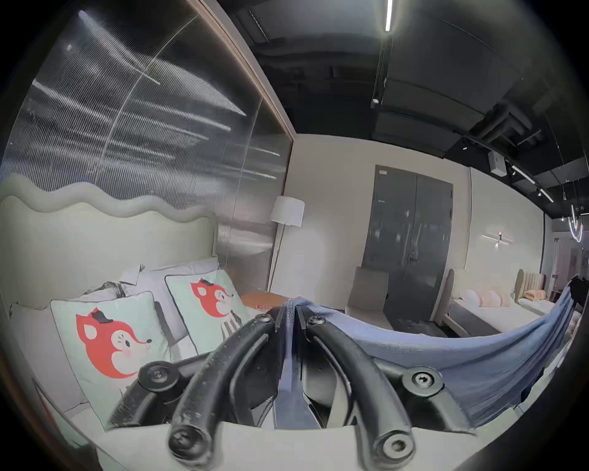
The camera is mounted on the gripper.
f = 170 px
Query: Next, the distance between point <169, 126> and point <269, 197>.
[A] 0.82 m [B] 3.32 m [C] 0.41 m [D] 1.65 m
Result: D
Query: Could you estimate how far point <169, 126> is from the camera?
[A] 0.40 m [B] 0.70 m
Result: B
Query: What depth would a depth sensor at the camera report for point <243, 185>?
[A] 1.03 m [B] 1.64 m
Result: B
